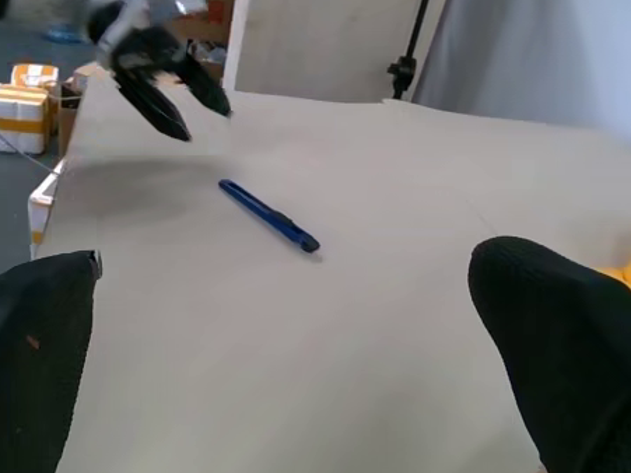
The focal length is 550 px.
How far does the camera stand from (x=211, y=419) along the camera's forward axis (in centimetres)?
28.0

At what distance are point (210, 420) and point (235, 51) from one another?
904 mm

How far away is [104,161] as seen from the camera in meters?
0.477

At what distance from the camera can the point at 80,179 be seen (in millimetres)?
442

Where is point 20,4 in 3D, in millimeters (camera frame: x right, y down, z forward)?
(-226, -178, 397)

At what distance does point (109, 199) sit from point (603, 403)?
413 millimetres

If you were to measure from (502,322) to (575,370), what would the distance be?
1.9 cm

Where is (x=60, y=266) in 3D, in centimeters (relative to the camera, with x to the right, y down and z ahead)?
(-3.9, 0.5, 8.2)

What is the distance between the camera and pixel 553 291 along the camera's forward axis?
0.263 feet

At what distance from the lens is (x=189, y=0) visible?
0.422 metres

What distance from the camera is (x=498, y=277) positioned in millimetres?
93

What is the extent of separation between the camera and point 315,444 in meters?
0.281

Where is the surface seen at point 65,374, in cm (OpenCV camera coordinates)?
(-3.7, 2.0, 7.8)

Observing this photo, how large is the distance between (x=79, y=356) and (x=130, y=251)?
0.309 meters

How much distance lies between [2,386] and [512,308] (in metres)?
0.073

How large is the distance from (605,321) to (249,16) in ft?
3.421

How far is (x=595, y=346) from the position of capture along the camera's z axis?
7.1 centimetres

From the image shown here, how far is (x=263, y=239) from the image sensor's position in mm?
431
